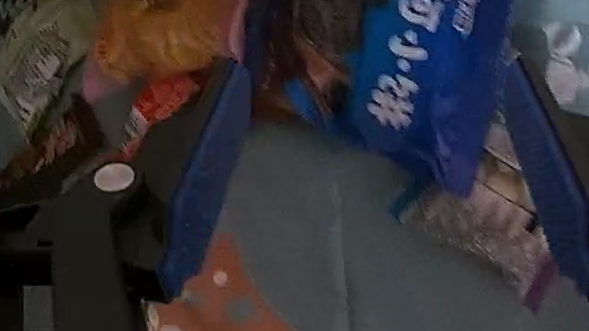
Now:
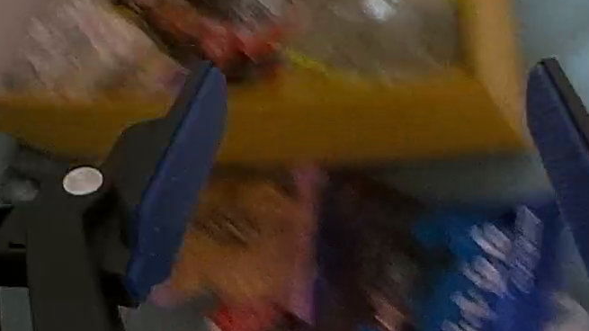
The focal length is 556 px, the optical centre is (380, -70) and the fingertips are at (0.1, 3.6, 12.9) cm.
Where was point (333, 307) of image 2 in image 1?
[263, 65]
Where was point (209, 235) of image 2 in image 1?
[145, 0]
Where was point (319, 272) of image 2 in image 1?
[254, 26]
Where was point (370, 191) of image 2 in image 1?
out of view
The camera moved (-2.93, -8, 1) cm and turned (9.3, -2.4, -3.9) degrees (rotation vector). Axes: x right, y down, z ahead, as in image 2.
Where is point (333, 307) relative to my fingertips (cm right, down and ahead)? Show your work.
Same point in image 1: (263, 65)
Lens distortion: too large to triangulate
Depth ≈ 20.3 cm
Right of the camera ≈ -2.1 cm
Down from the camera ≈ 16.6 cm
From the fingertips = (right, down, depth) − fingertips = (-2.1, 16.6, 20.3) − (0.1, 3.6, 12.9) = (-2.2, 13.0, 7.4) cm
Between the fingers? no
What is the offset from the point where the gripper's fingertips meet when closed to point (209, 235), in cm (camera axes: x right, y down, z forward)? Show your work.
Same point in image 1: (145, 0)
Lens distortion: too large to triangulate
Depth ≈ 23.3 cm
Right of the camera ≈ -8.4 cm
Down from the camera ≈ 14.9 cm
From the fingertips = (right, down, depth) − fingertips = (-8.4, 14.9, 23.3) − (0.1, 3.6, 12.9) = (-8.5, 11.3, 10.4) cm
Between the fingers? no
